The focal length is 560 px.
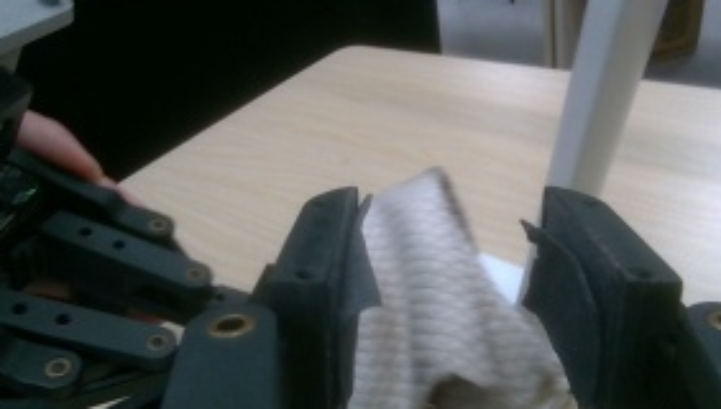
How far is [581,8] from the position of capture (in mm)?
1700

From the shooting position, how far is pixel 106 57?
841mm

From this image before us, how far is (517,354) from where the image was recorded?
4.79 inches

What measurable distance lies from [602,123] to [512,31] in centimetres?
224.4

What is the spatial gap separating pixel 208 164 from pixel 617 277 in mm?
479

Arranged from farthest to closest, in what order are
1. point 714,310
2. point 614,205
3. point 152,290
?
point 614,205
point 152,290
point 714,310

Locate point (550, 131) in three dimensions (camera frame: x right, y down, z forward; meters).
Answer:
(0.153, -0.059, 0.436)

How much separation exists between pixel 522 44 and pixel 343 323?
222.4cm

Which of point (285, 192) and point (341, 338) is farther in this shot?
point (285, 192)

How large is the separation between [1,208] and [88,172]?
34mm

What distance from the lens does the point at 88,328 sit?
152mm

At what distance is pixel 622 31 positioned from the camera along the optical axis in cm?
13.3

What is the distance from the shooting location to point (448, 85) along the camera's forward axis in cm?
54.1

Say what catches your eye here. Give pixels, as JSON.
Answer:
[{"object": "cloth", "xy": [423, 320]}]

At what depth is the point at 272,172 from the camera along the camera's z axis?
0.481 metres

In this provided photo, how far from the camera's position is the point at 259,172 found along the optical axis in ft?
1.594

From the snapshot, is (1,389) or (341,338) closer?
(341,338)

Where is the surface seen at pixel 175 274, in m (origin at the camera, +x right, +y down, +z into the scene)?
(-0.055, 0.021, 0.172)
